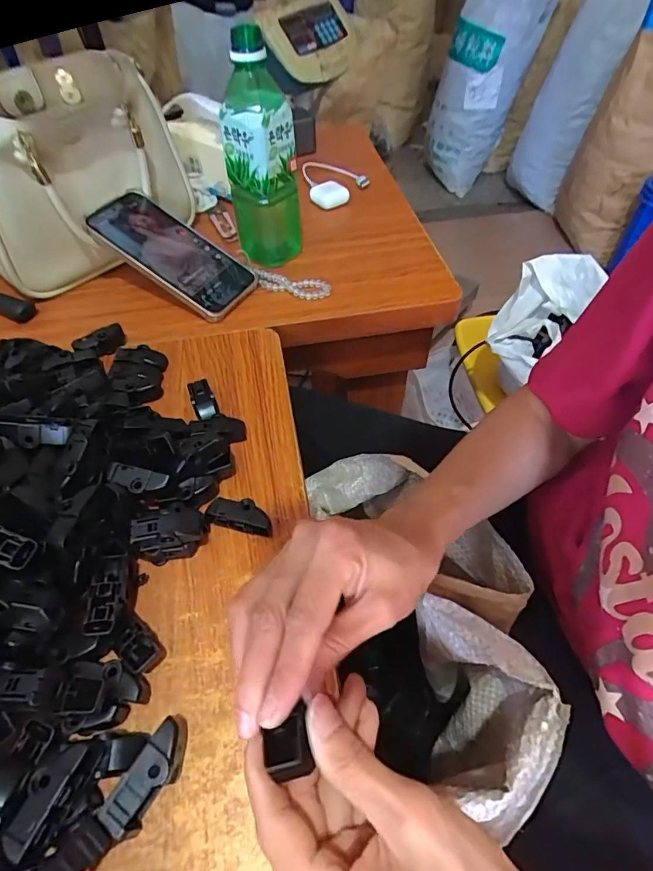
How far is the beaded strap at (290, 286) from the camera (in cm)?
49.9
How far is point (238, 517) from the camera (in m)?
0.313
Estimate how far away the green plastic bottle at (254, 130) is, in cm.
47.5
